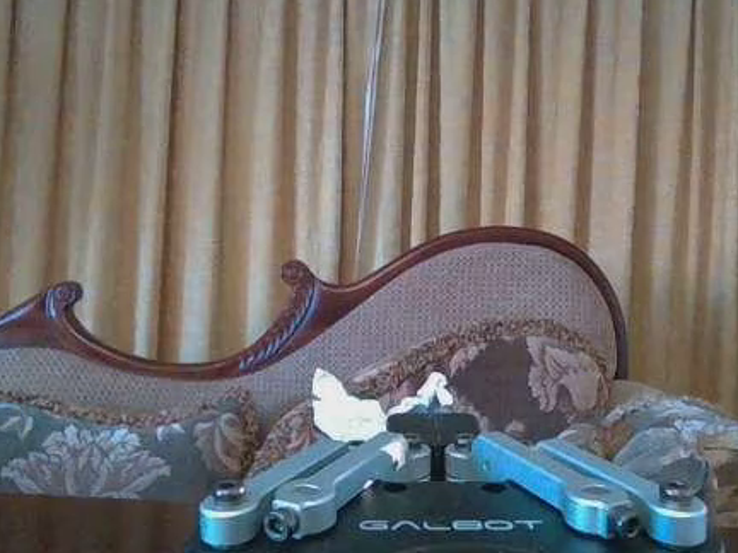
what is distance of the spot at x=591, y=289 to the camera
Measure in m. Along the camera's viewing axis, the spot at x=591, y=289 is 1.56 meters out.
I want to know how far the spot at x=585, y=427 is from the spot at x=281, y=323. Measure in m. Measured point to point, the spot at x=585, y=427 and the spot at x=281, y=323 are 0.77 meters apart.
Now find how far the spot at x=199, y=227 is from the spot at x=36, y=354. Measure in m. Between the spot at x=36, y=354 and the spot at x=199, y=227, the distance is 0.67 meters.
